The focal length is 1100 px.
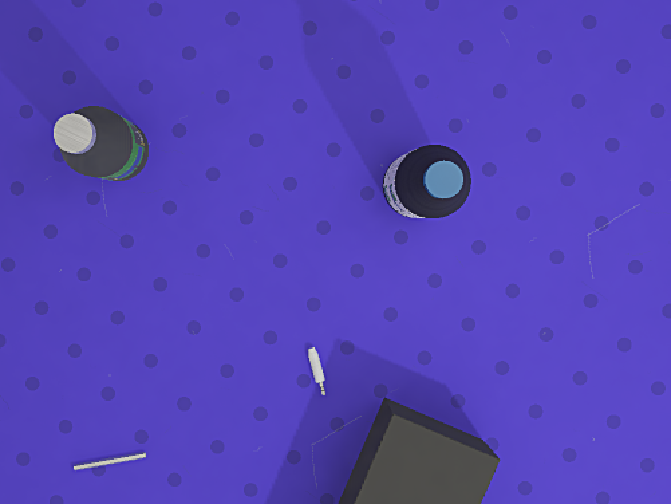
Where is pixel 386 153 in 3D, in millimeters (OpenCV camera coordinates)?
(49, -95, 1069)

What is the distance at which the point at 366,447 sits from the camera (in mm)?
1055

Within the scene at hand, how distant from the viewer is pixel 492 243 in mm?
1077

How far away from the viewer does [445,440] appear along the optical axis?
992 mm

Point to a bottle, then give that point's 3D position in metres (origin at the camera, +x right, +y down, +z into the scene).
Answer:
(101, 144), at (-0.188, -0.087, 0.870)

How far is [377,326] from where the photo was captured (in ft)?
3.52

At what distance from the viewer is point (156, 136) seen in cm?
105.8

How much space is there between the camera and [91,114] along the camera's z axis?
891 mm

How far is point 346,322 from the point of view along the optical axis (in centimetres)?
107.3

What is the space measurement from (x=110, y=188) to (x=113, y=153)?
0.16 metres

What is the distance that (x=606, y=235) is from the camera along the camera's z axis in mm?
1081

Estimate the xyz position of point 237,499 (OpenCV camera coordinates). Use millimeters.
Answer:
(-96, 243, 1074)

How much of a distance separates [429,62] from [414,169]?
0.633 feet
